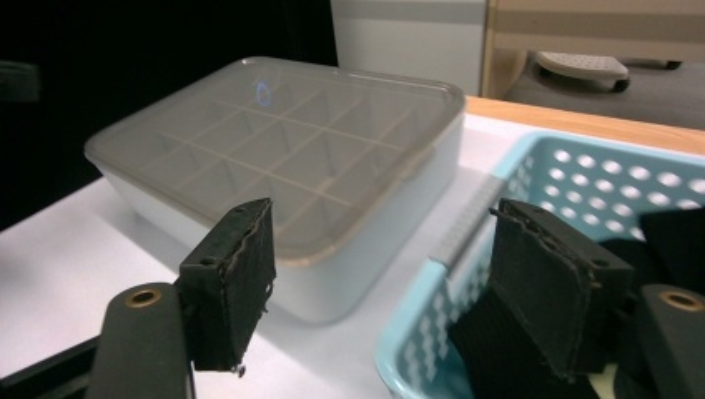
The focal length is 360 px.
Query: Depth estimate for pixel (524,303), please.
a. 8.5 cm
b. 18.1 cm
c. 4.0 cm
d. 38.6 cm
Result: a
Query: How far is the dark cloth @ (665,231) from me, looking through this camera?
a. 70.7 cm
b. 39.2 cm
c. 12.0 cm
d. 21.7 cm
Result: d
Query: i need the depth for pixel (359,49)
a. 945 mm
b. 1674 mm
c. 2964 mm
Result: b
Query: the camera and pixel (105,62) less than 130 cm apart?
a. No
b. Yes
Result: b
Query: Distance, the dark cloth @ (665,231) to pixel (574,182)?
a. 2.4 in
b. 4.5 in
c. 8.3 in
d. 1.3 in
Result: a
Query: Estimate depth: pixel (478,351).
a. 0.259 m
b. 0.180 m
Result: b
